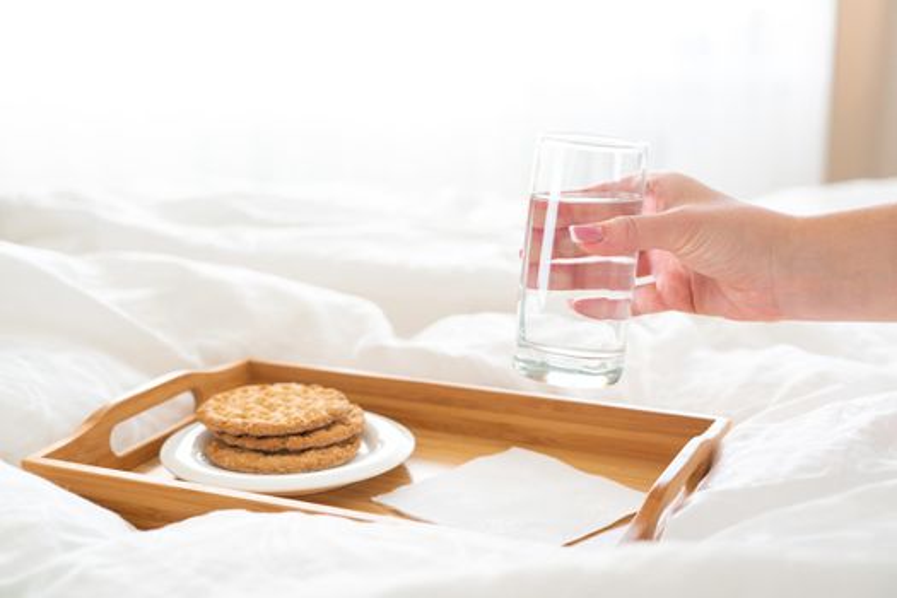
**In the real world, how long is the white plate @ (x=363, y=467), in centimetres? Format: JSON**
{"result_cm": 14.2}

**In the real world, how long is the clear glass tumbler, in centimetres? Format: JSON**
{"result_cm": 14.2}

**In the real world, how long is the cracker @ (x=274, y=409), in centimetres? Format: JSON**
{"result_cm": 9.1}

**In the real world, how long is the wooden tray, in centimetres? Format: JSON**
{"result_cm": 42.5}

